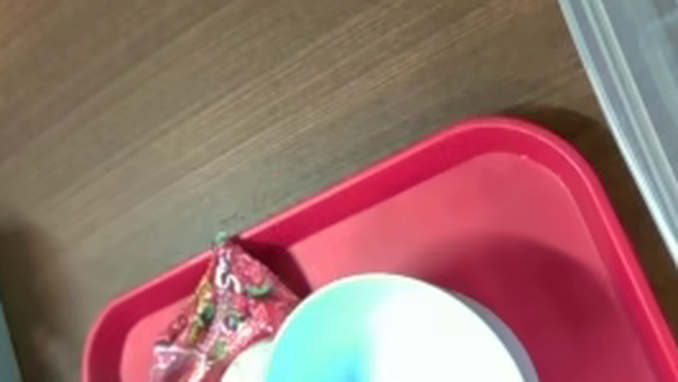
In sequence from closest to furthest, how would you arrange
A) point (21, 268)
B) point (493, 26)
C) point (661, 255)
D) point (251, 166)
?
point (661, 255), point (493, 26), point (251, 166), point (21, 268)

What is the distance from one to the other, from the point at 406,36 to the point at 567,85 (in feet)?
0.250

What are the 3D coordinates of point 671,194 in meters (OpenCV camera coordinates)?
(0.088, 0.001, 0.218)

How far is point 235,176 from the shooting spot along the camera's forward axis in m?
0.420

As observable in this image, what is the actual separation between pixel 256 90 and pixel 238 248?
0.079m

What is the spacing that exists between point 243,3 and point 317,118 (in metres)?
0.074

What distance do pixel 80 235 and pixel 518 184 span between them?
0.264 meters

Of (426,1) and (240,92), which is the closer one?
(426,1)

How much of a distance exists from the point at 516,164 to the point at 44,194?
0.292m

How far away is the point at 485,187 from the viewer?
13.75 inches

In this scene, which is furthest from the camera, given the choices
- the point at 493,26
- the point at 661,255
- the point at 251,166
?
the point at 251,166

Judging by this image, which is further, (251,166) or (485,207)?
(251,166)

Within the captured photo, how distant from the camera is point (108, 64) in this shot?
0.464 meters

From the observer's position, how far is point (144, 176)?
0.453m

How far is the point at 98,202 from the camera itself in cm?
47.1

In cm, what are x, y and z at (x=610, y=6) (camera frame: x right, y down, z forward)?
(7.8, -5.3, 23.4)

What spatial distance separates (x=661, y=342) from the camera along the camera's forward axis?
0.305 meters

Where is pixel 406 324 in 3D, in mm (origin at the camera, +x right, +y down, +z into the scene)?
(29, 57, 362)

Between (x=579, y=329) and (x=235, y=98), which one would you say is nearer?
(x=579, y=329)

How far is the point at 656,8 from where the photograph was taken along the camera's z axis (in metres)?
0.308

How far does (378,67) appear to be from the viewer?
1.234 feet

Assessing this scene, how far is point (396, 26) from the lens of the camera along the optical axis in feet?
1.216

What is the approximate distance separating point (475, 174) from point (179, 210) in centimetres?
16.9
